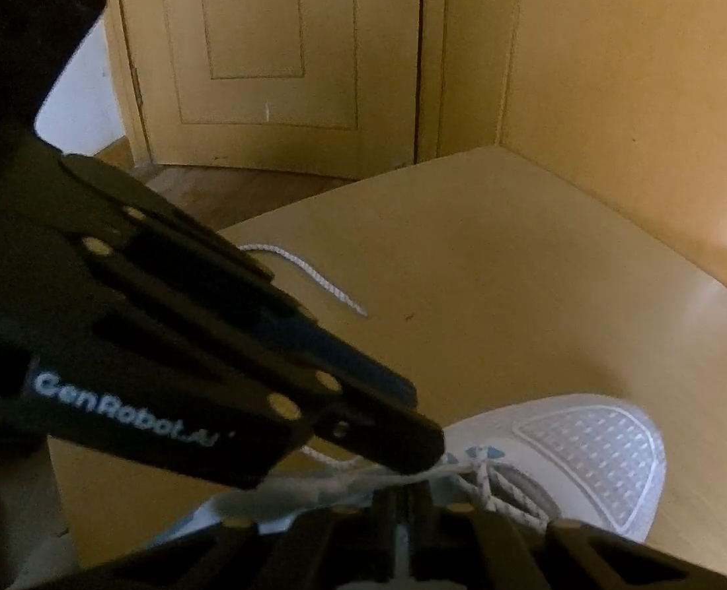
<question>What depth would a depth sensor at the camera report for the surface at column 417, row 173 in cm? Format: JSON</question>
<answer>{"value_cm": 48.6}</answer>
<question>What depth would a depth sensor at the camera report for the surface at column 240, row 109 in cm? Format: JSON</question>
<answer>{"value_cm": 103.2}</answer>
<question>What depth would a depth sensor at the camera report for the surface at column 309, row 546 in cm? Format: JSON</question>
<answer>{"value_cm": 7.3}</answer>
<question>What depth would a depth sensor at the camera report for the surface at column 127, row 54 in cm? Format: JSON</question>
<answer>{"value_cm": 98.6}</answer>
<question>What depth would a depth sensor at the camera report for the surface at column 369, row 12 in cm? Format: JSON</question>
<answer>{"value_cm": 82.1}</answer>
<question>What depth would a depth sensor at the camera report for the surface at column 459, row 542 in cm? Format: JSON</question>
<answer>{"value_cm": 8.2}</answer>
